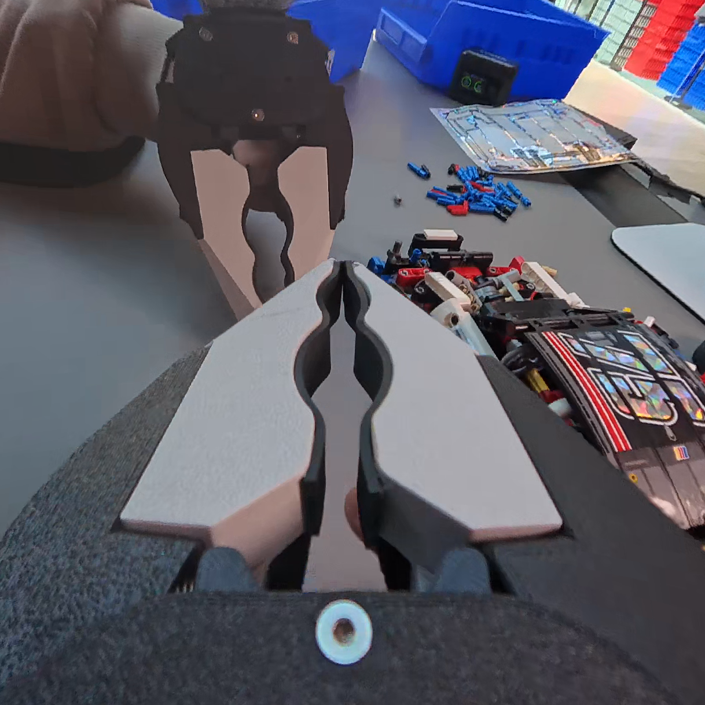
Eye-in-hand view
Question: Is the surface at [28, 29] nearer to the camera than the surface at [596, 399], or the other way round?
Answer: surface at [596, 399]

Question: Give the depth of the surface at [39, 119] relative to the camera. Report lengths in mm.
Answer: 273

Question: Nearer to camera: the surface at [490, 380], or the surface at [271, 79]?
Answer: surface at [490, 380]

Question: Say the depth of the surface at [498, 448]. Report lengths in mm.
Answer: 77

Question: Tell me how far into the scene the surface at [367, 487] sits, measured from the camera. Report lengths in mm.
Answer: 77

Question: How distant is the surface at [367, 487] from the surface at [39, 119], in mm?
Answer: 324

